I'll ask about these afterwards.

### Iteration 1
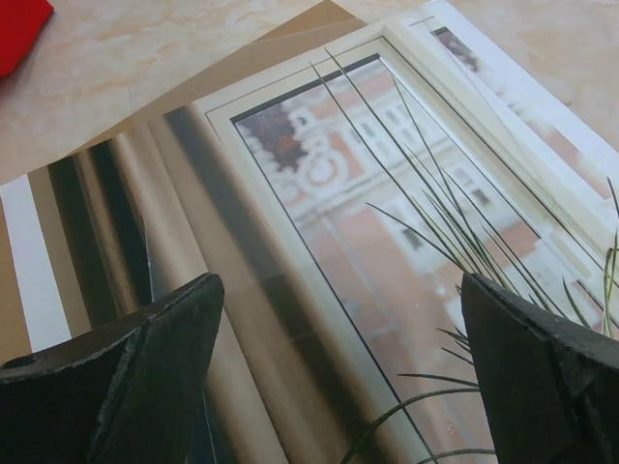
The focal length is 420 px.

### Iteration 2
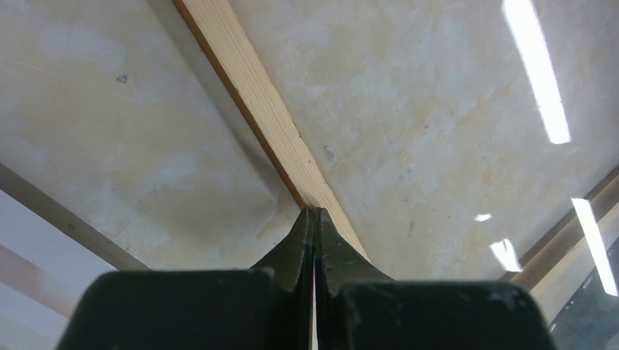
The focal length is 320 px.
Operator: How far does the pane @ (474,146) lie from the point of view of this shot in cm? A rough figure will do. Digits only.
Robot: 21
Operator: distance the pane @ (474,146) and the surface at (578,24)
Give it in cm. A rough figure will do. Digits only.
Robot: 13
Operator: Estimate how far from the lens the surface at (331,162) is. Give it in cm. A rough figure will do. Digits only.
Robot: 17
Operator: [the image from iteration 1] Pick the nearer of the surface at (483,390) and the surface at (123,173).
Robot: surface at (483,390)
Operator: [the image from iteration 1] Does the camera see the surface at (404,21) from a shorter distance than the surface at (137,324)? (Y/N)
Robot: N.
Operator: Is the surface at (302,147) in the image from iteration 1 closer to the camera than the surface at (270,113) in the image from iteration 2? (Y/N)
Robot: N.
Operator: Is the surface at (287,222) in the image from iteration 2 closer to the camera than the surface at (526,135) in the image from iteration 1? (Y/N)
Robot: Y.
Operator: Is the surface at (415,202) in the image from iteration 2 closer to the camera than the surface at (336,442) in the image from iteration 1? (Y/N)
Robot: N.
